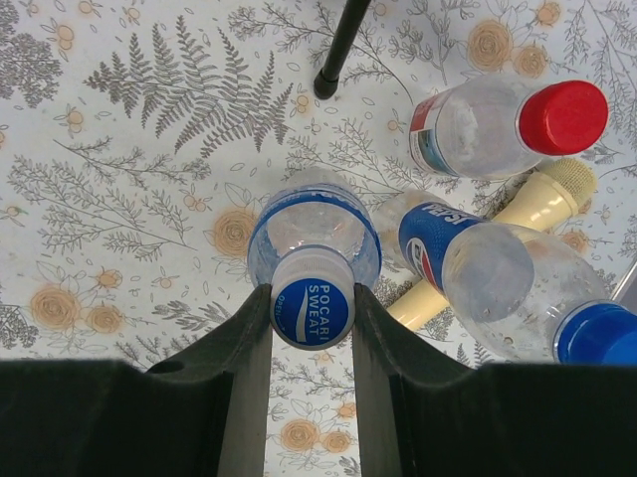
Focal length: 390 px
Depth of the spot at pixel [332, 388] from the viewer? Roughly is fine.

Maybe 4cm.

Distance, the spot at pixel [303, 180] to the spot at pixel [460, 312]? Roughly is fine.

Estimated: 19cm.

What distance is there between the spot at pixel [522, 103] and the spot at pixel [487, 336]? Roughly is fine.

About 11cm.

